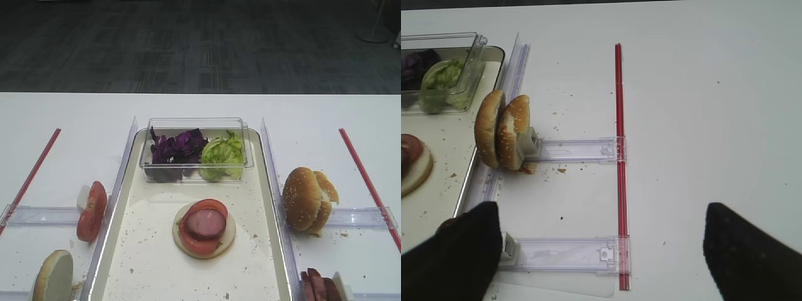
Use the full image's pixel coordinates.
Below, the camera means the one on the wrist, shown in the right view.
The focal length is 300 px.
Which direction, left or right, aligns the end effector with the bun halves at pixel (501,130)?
My answer: left.
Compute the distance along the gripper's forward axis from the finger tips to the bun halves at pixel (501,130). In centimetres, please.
Roughly 21.9 centimetres.
